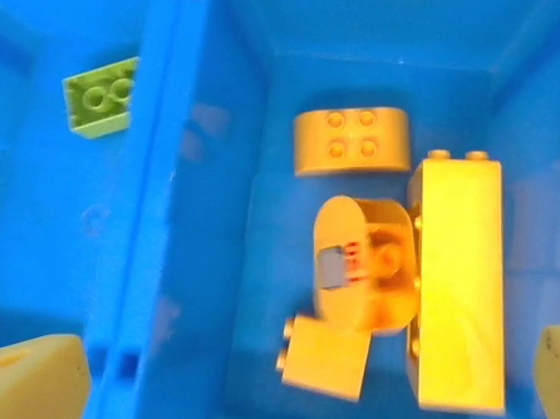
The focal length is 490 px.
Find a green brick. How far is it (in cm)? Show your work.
Location: (96, 94)
Edge pixels: (96, 69), (114, 130)
Apparent span = sqrt((114 - 96)**2 + (130 - 69)**2) = 64 px
Actual span ~ 3.6 cm
Distance from the camera = focal length * actual span / apparent span = 490 * 3.6 / 64 = 27.6 cm
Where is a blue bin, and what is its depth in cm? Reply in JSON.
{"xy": [155, 238], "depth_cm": 16.4}
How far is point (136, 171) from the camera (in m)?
0.169
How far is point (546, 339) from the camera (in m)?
0.090
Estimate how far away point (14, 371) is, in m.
0.074
